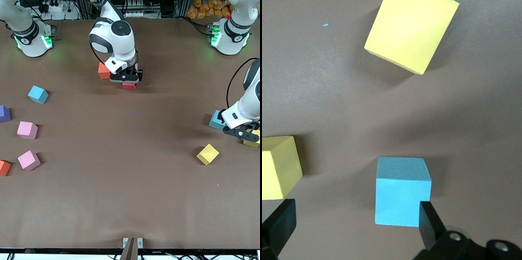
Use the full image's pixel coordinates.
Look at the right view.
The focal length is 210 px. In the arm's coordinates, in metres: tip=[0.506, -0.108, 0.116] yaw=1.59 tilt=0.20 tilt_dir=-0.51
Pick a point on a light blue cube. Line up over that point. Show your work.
Light blue cube: pixel (401, 189)
Where the gripper would land: (372, 154)
Offset right in the picture ≈ 0.037 m
Offset up in the picture ≈ -0.019 m
Picture right, in the arm's axes = (cos(yaw), sin(yaw)) = (cos(1.59), sin(1.59)) = (-0.019, 1.000)
Picture up, in the arm's axes = (-sin(yaw), cos(yaw)) = (-1.000, -0.019)
Move = offset right × picture right + offset up × picture up = 0.037 × (-0.019, 1.000) + (-0.019) × (-1.000, -0.019) = (0.018, 0.037) m
Goal = tip + move = (0.506, -0.108) + (0.018, 0.037) = (0.524, -0.071) m
Length of the move = √(0.018² + 0.037²) = 0.041 m
Lined up before moving (within 0.02 m)? 0.041 ≥ 0.02, so no
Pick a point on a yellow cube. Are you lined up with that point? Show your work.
Yellow cube: pixel (263, 168)
Where the gripper would land: (372, 154)
Offset right in the picture ≈ -0.120 m
Offset up in the picture ≈ 0.002 m
Picture right, in the arm's axes = (cos(yaw), sin(yaw)) = (cos(1.59), sin(1.59)) = (-0.019, 1.000)
Picture up, in the arm's axes = (-sin(yaw), cos(yaw)) = (-1.000, -0.019)
Move = offset right × picture right + offset up × picture up = -0.120 × (-0.019, 1.000) + 0.002 × (-1.000, -0.019) = (0.000, -0.120) m
Goal = tip + move = (0.506, -0.108) + (0.000, -0.120) = (0.506, -0.228) m
Length of the move = √(0.000² + (-0.120)²) = 0.120 m
Lined up (within 0.02 m)? 0.120 ≥ 0.02, so no
